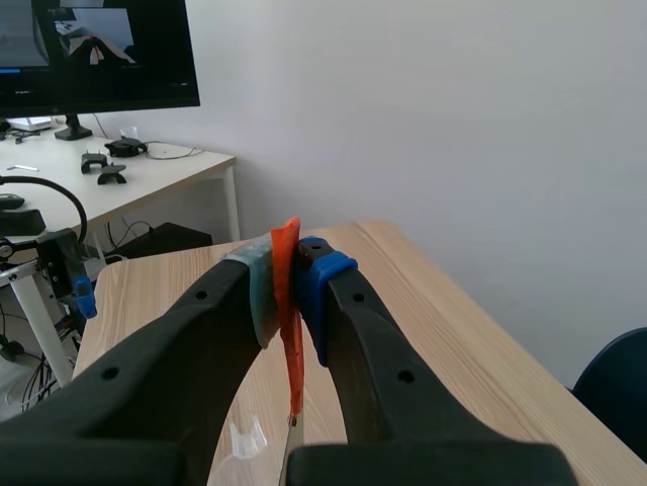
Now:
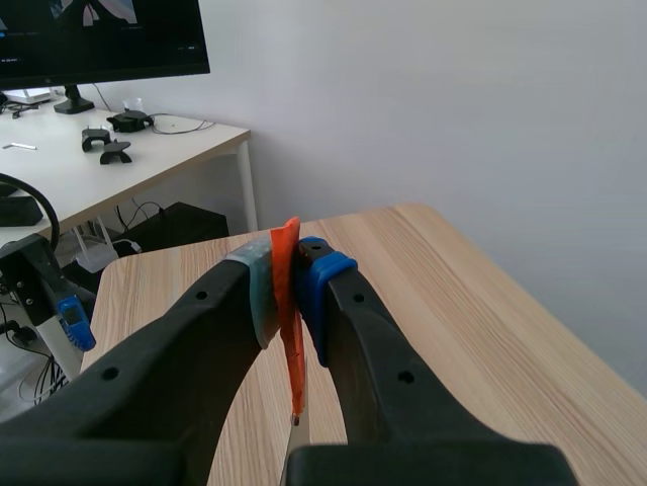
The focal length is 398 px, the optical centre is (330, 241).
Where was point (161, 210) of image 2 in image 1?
[151, 229]
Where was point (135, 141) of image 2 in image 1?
[130, 165]
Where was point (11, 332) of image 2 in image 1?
[1, 346]
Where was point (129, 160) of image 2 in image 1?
[124, 181]
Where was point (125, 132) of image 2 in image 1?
[121, 156]
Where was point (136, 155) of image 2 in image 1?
[131, 177]
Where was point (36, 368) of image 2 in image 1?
[23, 379]
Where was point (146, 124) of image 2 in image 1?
[140, 150]
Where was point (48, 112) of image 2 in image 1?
[48, 139]
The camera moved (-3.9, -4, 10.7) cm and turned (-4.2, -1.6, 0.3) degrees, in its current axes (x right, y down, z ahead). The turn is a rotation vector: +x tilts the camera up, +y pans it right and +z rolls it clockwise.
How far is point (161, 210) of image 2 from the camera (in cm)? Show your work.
In image 1: (151, 229)
Lens distortion: small
With the camera's turn undone = (151, 229) rotated by (4.2, 1.6, -0.3) degrees = (163, 201)
Disparity in y = 201 - 210 = -9 px, too small to triangulate
Estimated depth ~ 129.4 cm
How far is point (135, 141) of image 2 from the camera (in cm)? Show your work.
In image 1: (130, 165)
Lens distortion: small
With the camera's turn undone = (130, 165) rotated by (4.2, 1.6, -0.3) degrees = (140, 137)
Disparity in x = 140 - 135 = 5 px, too small to triangulate
Estimated depth ~ 110.7 cm
